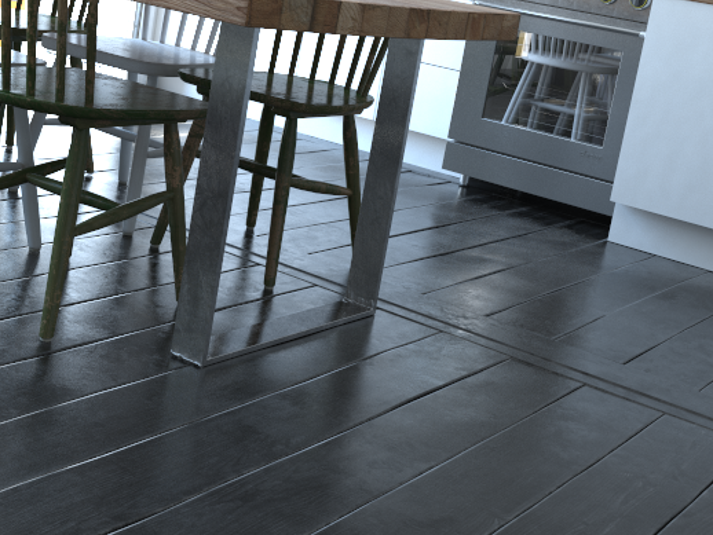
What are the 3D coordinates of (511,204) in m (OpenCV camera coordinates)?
(0.55, -0.23, 4.31)

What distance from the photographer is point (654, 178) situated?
12.5ft

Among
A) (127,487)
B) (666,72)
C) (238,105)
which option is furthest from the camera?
(666,72)

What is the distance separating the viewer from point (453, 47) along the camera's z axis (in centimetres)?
450

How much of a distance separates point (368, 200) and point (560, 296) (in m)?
0.74

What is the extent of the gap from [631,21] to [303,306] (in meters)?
1.84

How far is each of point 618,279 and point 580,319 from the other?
513 millimetres

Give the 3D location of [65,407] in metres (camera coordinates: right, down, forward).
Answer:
(-0.48, 0.23, 2.00)

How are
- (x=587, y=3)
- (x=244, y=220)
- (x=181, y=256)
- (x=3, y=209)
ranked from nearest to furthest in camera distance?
(x=181, y=256), (x=3, y=209), (x=244, y=220), (x=587, y=3)

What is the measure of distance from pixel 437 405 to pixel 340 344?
0.31 metres

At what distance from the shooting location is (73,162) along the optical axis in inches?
88.3

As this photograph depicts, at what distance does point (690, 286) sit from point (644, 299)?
0.98 feet

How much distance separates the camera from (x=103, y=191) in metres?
3.42

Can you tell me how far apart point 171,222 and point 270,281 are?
0.37 metres

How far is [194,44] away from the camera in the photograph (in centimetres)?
338

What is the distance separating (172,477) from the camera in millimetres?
1833

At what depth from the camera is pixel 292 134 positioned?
280 cm

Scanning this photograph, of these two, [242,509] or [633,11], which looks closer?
[242,509]

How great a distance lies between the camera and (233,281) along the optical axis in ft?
9.31

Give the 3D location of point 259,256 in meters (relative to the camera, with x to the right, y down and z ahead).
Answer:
(-0.25, -0.03, 3.07)

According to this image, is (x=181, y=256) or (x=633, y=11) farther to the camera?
(x=633, y=11)

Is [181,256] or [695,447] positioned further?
[181,256]

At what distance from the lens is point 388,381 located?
2.39m
